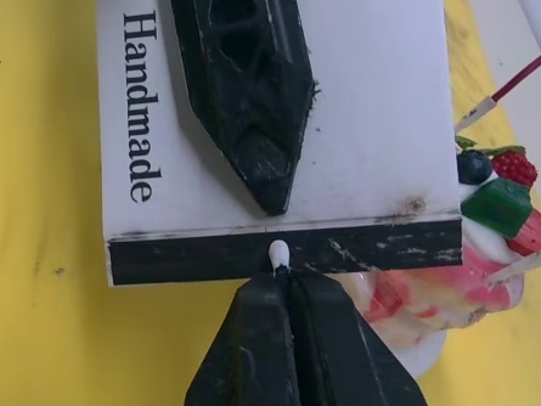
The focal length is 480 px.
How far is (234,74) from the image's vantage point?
0.11 metres

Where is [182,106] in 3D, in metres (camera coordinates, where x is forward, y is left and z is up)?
(0.117, 0.022, 0.024)

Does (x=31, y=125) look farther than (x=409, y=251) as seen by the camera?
Yes

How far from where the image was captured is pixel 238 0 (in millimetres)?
106

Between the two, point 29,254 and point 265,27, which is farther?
point 29,254

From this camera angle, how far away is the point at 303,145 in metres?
0.11

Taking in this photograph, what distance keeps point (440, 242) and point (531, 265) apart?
0.08 m

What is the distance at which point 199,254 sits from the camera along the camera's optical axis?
0.11 metres

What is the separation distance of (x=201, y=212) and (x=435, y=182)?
5.6cm

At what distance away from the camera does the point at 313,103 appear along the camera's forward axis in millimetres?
113

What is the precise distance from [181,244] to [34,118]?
0.319 ft

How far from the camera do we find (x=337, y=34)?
0.380 feet

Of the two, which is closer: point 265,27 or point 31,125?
point 265,27

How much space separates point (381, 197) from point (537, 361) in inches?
10.71

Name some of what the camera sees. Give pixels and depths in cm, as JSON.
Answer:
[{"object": "match", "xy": [279, 253], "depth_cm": 11.1}]

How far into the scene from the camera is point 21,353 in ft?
0.43

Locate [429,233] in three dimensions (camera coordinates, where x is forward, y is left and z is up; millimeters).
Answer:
(112, -37, -7)

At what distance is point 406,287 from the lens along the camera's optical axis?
18.4 centimetres
